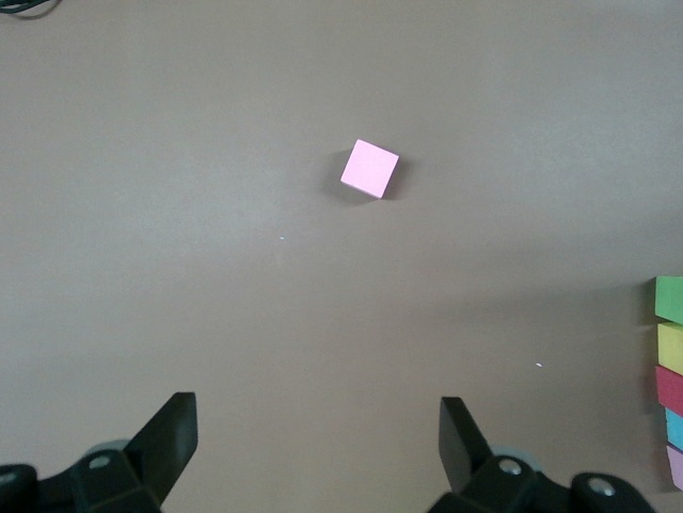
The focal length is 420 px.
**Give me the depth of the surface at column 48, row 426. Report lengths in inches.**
About 26.8 in.

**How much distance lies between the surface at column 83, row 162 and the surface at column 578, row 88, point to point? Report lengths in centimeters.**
Around 74.6 cm.

